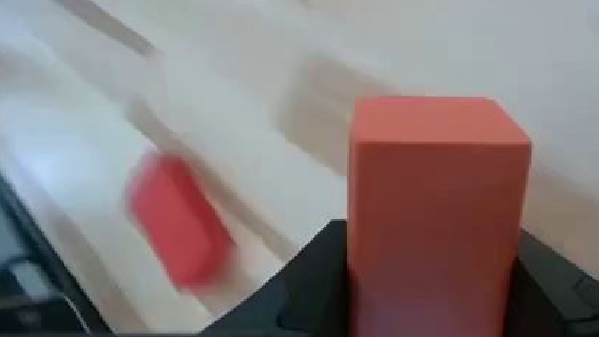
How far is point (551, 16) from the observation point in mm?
132

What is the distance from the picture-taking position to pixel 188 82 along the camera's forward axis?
223 mm

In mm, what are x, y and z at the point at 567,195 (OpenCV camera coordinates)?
(77, 8, 127)

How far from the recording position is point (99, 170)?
0.26m

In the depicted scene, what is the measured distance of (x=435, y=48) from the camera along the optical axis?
15.3 cm

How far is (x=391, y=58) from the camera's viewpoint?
0.533ft

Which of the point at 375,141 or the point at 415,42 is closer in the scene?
the point at 375,141

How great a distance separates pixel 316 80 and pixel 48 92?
0.615ft

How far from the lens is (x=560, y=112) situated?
129 mm

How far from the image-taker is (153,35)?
0.24 m

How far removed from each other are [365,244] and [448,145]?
0.02 m

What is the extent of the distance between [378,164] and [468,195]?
15 mm

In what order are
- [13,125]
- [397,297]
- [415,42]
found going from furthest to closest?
[13,125] → [415,42] → [397,297]

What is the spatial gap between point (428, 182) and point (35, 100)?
0.29m

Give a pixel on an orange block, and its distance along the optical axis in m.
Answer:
(439,224), 0.073 m

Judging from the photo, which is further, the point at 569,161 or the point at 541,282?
the point at 569,161

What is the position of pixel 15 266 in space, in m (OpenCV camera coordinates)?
(-0.166, 0.058, 0.300)

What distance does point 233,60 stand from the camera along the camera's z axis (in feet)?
0.68
